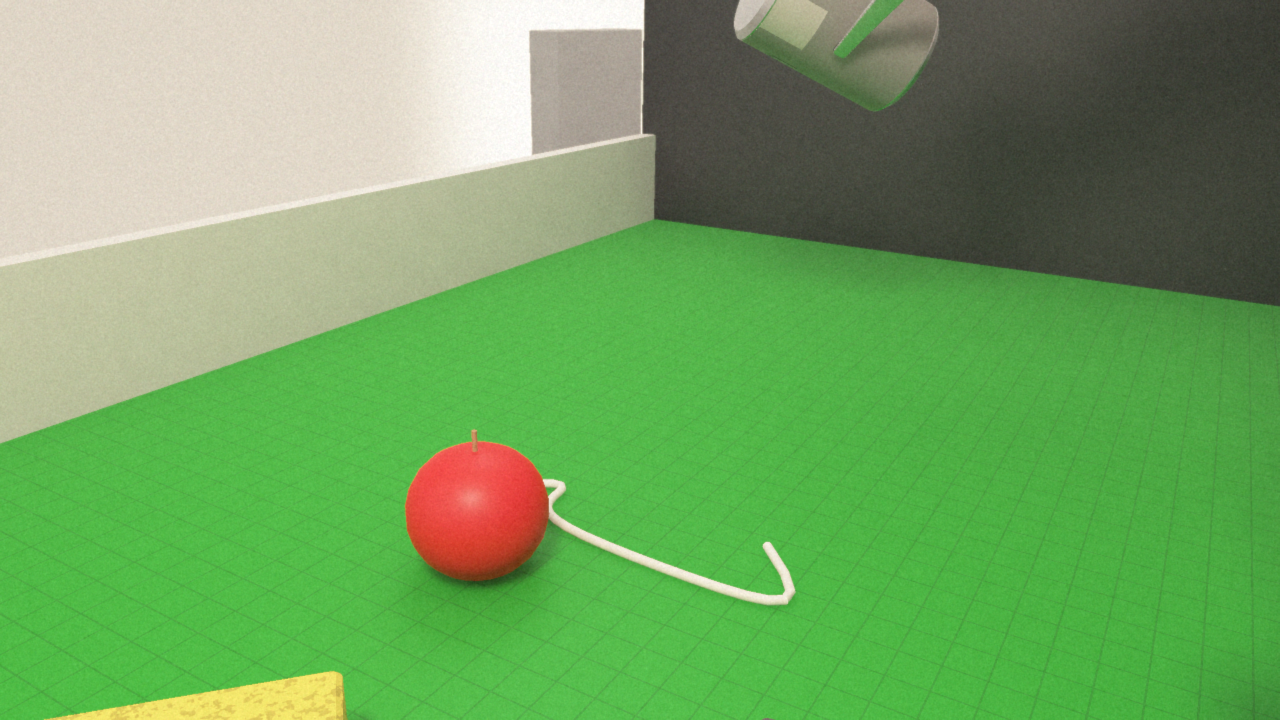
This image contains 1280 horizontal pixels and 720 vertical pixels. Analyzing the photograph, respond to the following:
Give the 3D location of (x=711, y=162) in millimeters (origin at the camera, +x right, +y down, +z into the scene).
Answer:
(87, -241, 1160)

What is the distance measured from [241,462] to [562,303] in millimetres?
369

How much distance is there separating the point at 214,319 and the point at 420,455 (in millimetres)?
232

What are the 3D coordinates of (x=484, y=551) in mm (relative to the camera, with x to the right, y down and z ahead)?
(-69, 85, 423)

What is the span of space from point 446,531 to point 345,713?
0.106 meters

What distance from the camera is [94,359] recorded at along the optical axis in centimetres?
62.3

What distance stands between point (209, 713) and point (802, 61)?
479 mm

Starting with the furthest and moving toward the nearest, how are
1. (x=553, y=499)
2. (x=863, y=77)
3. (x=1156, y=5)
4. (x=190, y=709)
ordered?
(x=1156, y=5) > (x=863, y=77) > (x=553, y=499) > (x=190, y=709)

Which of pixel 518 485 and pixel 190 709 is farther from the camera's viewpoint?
pixel 518 485

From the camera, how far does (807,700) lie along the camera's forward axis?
0.377 m

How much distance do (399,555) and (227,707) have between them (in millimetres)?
162

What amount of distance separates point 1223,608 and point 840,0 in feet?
1.257

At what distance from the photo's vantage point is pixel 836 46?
57.5cm

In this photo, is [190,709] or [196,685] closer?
[190,709]

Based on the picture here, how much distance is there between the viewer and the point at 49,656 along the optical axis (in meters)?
0.395

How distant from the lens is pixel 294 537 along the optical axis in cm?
48.5

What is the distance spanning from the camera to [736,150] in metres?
1.138

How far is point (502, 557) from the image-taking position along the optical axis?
1.406ft

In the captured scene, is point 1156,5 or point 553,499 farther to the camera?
point 1156,5

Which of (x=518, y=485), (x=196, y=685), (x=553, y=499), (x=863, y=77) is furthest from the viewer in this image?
(x=863, y=77)

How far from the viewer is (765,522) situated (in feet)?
1.663

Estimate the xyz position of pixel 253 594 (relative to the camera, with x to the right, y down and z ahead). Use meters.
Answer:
(-0.178, 0.108, 0.438)

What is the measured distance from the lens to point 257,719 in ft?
1.002
